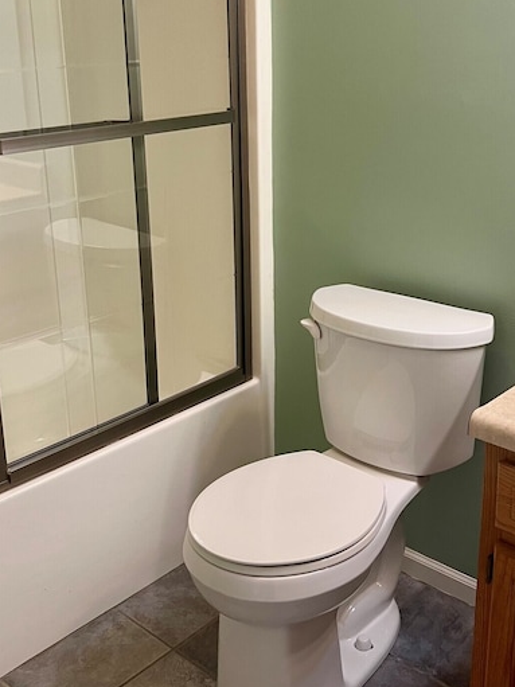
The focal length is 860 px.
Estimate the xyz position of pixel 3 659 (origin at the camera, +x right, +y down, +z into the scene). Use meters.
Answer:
(-0.57, 0.71, 2.03)

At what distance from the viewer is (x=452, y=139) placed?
6.11ft

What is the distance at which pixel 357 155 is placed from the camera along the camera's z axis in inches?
81.1

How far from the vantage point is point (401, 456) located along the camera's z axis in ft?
6.33

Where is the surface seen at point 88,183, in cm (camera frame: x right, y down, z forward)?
(-50, -47, 251)

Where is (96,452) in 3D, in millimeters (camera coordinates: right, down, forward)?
(-387, 259, 2108)

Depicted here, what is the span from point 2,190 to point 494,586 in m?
1.74

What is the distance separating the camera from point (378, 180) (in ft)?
6.68

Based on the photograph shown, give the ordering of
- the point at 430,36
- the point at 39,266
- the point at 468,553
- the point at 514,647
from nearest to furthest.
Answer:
the point at 514,647 < the point at 430,36 < the point at 468,553 < the point at 39,266

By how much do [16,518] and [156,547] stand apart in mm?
469

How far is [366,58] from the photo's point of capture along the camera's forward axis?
1.96 meters

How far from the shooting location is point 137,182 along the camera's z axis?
2.37 m

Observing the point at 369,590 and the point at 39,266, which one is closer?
the point at 369,590

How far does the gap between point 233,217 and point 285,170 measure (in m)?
0.20

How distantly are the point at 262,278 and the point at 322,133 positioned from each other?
0.45 meters

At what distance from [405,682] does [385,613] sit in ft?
0.52

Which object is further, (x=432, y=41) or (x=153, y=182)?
(x=153, y=182)

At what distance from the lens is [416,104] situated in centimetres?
190

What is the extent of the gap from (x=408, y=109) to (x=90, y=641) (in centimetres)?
146

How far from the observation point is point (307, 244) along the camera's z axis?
7.44 ft

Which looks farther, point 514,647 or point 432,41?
point 432,41

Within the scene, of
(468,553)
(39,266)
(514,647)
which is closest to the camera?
(514,647)

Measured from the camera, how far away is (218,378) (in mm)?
2422
